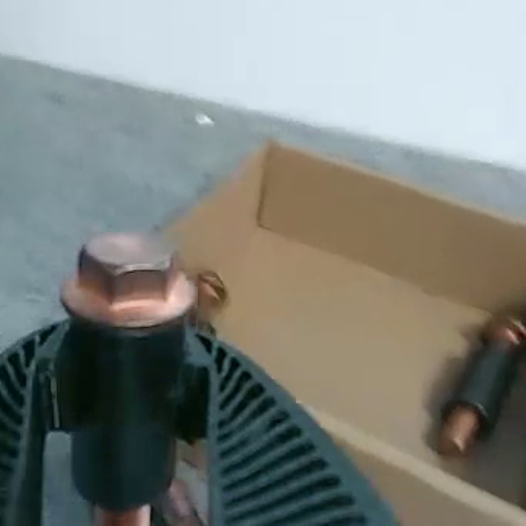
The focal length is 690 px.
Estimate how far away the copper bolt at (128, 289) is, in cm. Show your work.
Actual size ≈ 1.5 cm
Endpoints: (128, 233), (128, 327)
Apparent size = 327 - 233 = 94 px
Depth = focal length × actual size / apparent size = 690 × 1.5 / 94 = 11.0 cm
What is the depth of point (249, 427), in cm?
9.7
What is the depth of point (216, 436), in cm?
9.5
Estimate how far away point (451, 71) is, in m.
0.427
